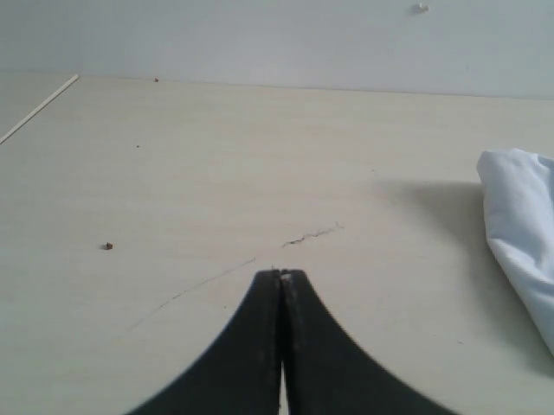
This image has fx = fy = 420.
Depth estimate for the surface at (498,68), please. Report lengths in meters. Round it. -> 0.64
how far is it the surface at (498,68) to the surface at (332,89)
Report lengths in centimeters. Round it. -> 24
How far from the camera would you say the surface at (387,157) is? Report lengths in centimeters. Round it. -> 51
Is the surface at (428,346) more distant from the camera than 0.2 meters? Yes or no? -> Yes
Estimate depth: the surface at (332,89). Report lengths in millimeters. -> 671
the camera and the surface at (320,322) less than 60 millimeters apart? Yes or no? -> No
